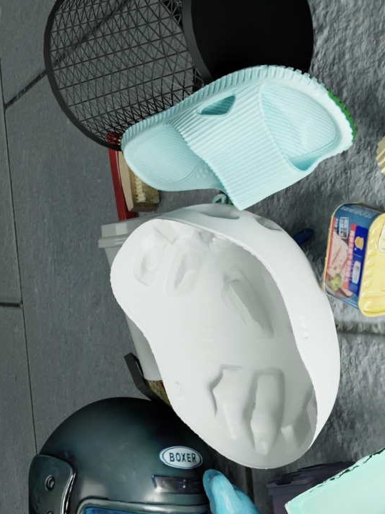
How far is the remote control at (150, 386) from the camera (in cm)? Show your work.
Edge pixels: (124, 360), (171, 405)
True size across the line of sight ≈ 9.7 cm
Size in the image = √((171 - 124)² + (405 - 360)²) = 65 px
Focal length ≈ 650 px
Distance = focal length × true size / size in the image = 650 × 9.7 / 65 = 97.0 cm
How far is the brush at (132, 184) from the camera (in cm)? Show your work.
Edge pixels: (121, 151), (136, 213)
True size across the line of sight ≈ 9.7 cm
Size in the image = √((136 - 121)² + (213 - 151)²) = 64 px
Distance = focal length × true size / size in the image = 650 × 9.7 / 64 = 98.5 cm
